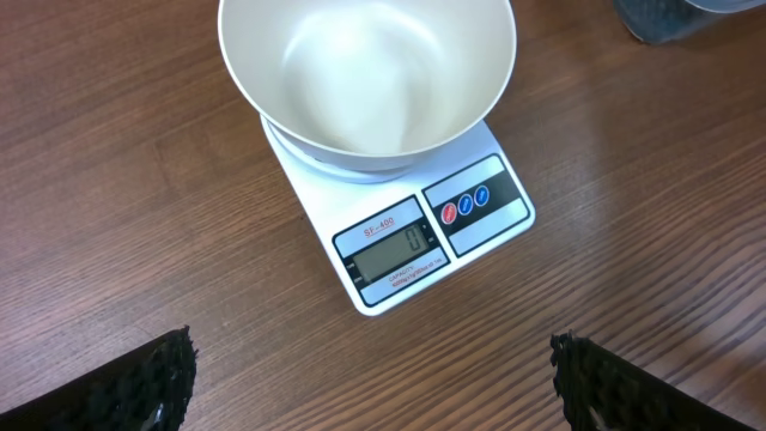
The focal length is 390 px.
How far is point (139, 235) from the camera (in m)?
0.276
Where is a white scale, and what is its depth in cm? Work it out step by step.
Position in the image: (408, 223)
Endpoints: (312, 221), (487, 127)
Size in the image = √((487 − 312)² + (221 − 127)²) = 199 px
Actual size ≈ 14.9 cm
Depth = focal length × actual size ÷ size in the image = 390 × 14.9 ÷ 199 = 29.2 cm
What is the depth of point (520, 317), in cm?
28.7
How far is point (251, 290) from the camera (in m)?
0.274
